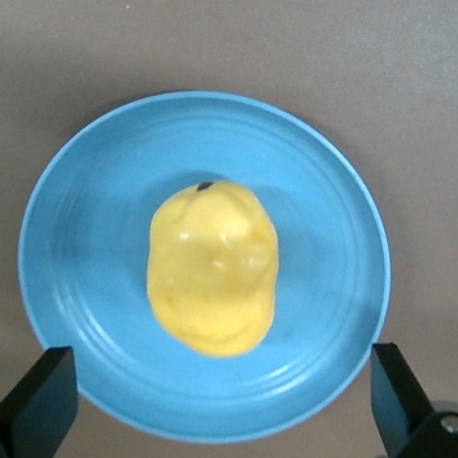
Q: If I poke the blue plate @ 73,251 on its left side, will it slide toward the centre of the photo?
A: Yes
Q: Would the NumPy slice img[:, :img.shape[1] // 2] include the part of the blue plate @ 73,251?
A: Yes
